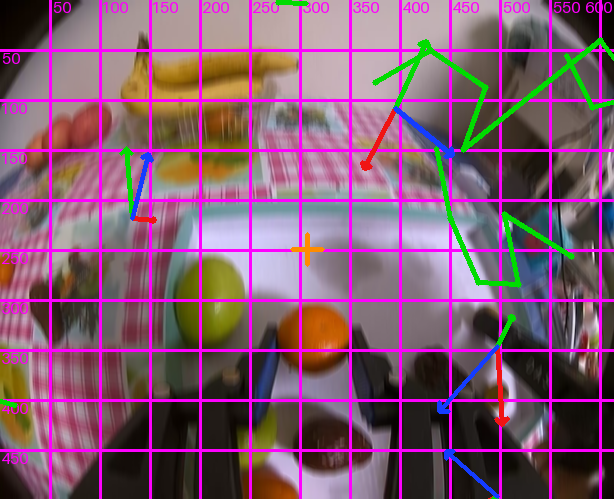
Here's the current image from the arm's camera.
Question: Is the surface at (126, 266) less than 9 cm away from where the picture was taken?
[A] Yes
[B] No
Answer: B

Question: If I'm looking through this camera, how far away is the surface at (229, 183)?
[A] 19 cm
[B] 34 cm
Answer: A

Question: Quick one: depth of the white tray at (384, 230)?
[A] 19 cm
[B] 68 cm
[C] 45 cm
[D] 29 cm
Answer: A

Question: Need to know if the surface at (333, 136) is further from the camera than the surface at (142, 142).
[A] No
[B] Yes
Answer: B

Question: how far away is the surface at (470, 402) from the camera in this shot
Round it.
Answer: 6 cm

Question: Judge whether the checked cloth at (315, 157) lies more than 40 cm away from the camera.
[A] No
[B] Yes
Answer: A

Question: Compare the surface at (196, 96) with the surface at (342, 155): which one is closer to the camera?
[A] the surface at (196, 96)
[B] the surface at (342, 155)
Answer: A

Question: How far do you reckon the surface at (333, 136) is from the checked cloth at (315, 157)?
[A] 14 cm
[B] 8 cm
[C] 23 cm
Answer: B

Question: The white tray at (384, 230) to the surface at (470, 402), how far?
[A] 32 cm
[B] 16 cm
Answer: B

